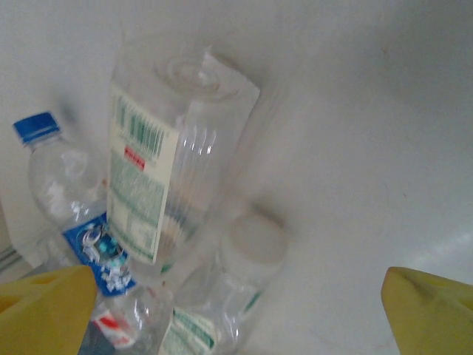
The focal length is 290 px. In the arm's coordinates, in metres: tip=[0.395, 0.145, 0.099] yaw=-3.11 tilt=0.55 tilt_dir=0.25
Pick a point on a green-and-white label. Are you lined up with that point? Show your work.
Green-and-white label: at (140, 177)
Going straight down, the gripper lands at: (321, 166)
Offset right in the image ≈ -0.065 m
Offset up in the image ≈ 0.007 m, after correcting for the viewing angle (in raw pixels, the point is below the landing spot)
Image right, in the arm's axes = (cos(yaw), sin(yaw)) = (cos(-3.11), sin(-3.11)) = (-1.000, -0.032)
Image up, in the arm's axes = (-sin(yaw), cos(yaw)) = (0.032, -1.000)
Move = offset right × image right + offset up × image up = -0.065 × (-1.000, -0.032) + 0.007 × (0.032, -1.000) = (0.065, -0.005) m
New position = tip + move = (0.395, 0.145) + (0.065, -0.005) = (0.460, 0.140) m
Length of the move = √(0.065² + (-0.005)²) = 0.065 m
Lined up (within 0.02 m)? 0.065 ≥ 0.02, so no
